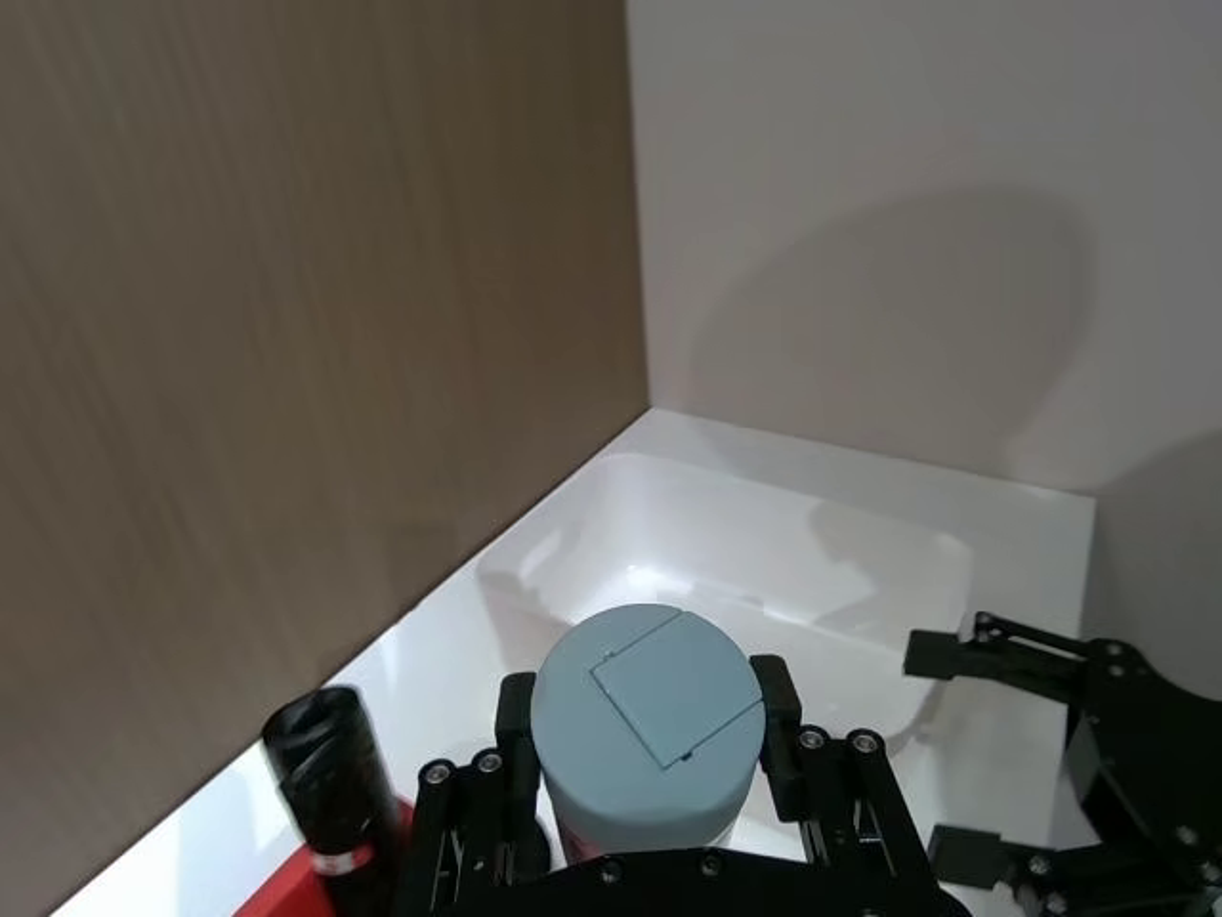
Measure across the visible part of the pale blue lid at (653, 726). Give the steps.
True span ≈ 5.0 cm
Opposite edges: (534, 734), (763, 719)
Span in pixels = √((763 - 534)² + (734 - 719)²) = 229 px
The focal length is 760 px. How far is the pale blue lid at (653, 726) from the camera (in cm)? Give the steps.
Depth = focal length · true span / span in pixels = 760 · 5.0 / 229 = 16.6 cm
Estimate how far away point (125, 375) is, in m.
0.419
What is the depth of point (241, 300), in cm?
46.9
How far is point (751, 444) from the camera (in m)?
0.867
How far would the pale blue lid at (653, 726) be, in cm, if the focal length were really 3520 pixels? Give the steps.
Depth = focal length · true span / span in pixels = 3520 · 5.0 / 229 = 76.9 cm
